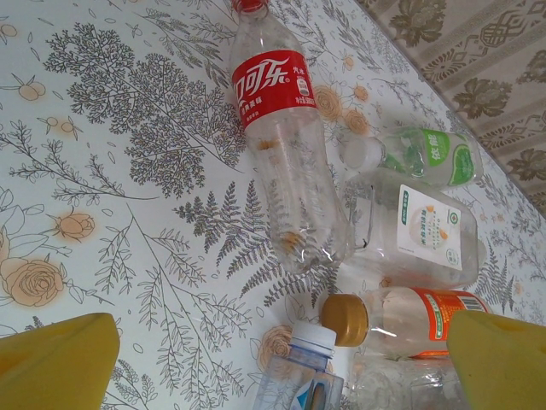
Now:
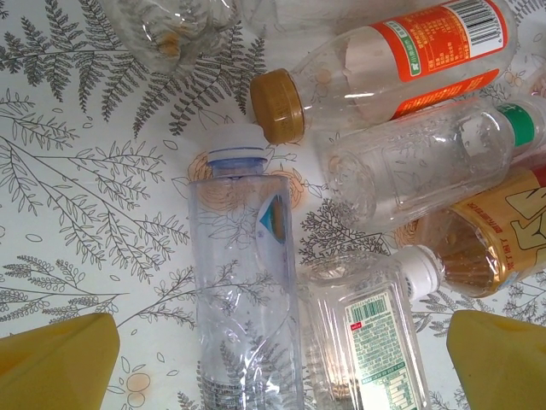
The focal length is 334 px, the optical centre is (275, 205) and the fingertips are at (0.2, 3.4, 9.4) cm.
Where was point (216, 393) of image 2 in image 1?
out of view
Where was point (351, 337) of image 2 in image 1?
out of view
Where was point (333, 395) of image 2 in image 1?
out of view
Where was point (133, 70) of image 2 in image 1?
[258, 250]
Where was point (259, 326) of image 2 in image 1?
out of view
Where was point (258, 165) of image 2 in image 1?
[322, 359]
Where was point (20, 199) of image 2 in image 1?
[145, 313]
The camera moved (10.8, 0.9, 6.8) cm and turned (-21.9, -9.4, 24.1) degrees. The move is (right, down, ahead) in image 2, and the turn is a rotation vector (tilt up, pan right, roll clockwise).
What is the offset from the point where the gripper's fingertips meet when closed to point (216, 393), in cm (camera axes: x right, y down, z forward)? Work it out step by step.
In image 1: out of view, so can't triangulate
Depth by eye ≈ 17.2 cm
Right of the camera = (x - centre x) · depth / focal length = (216 - 275) · 17.2 / 334 = -3.0 cm
Down from the camera = (y - centre y) · depth / focal length = (393 - 205) · 17.2 / 334 = 9.7 cm
From the fingertips = (right, down, depth) - fingertips = (-3.0, 9.7, 17.2) - (0.2, 3.4, 9.4) = (-3.2, 6.3, 7.8) cm
Between the fingers? no
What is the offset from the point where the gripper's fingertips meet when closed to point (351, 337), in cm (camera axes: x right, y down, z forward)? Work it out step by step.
In image 1: out of view, so can't triangulate
Depth by eye ≈ 16.8 cm
Right of the camera = (x - centre x) · depth / focal length = (351 - 275) · 16.8 / 334 = 3.8 cm
Down from the camera = (y - centre y) · depth / focal length = (337 - 205) · 16.8 / 334 = 6.6 cm
From the fingertips = (right, down, depth) - fingertips = (3.8, 6.6, 16.8) - (0.2, 3.4, 9.4) = (3.6, 3.2, 7.4) cm
Between the fingers? no
